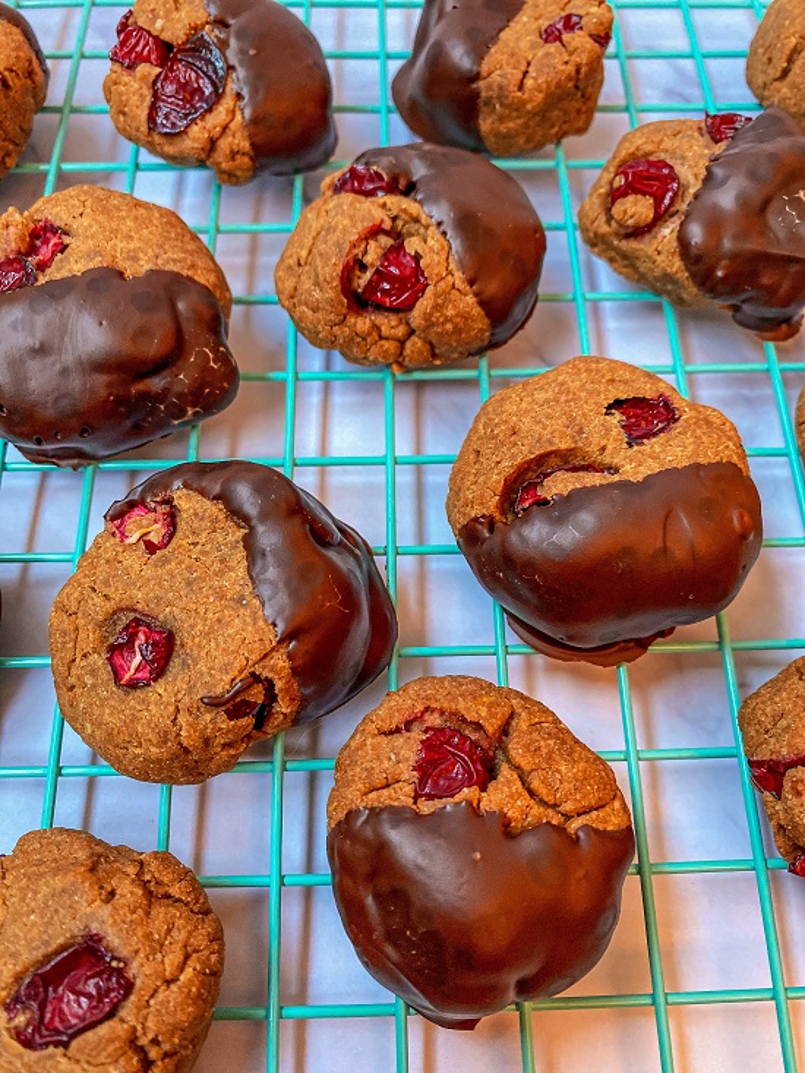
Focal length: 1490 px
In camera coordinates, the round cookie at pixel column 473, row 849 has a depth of 20.2 cm.
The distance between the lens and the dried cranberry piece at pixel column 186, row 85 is 25.3 cm.
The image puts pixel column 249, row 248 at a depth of 26.9 cm.
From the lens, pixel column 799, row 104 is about 26.3 cm away.
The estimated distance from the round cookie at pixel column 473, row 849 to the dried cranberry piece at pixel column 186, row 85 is 13.7 cm.
